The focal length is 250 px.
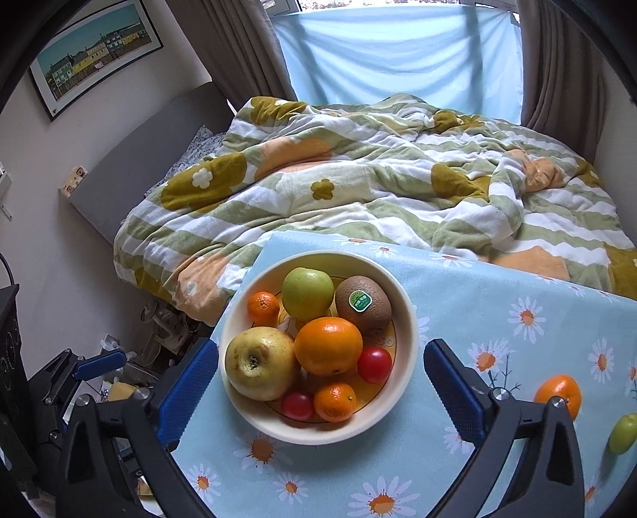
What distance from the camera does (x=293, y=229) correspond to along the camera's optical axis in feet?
2.109

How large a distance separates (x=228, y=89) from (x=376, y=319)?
157.2cm

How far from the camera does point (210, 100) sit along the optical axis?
1084mm

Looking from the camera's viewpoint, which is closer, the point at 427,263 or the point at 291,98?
the point at 427,263

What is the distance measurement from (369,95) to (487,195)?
1027 mm

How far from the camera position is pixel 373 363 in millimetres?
197

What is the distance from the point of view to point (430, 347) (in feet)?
0.350

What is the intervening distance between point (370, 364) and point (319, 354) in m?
0.046

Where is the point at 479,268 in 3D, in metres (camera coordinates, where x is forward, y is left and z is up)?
(0.249, -0.192, 0.004)

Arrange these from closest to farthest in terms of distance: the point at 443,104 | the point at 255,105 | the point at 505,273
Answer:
the point at 505,273 < the point at 255,105 < the point at 443,104

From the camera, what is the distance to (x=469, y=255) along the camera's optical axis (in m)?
0.393

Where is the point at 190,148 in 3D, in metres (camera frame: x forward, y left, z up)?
(1.021, 0.664, 0.638)

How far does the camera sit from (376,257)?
11.60 inches

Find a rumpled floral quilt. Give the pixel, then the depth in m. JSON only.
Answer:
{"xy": [358, 187], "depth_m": 0.619}

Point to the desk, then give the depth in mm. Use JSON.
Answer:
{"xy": [497, 287], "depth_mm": 226}

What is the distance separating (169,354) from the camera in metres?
1.143

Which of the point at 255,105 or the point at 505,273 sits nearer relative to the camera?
the point at 505,273

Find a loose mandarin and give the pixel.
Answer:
[557, 392]

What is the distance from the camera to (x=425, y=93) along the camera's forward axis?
3.119ft

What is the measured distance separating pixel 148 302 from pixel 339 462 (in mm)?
1258

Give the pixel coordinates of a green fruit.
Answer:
(623, 432)
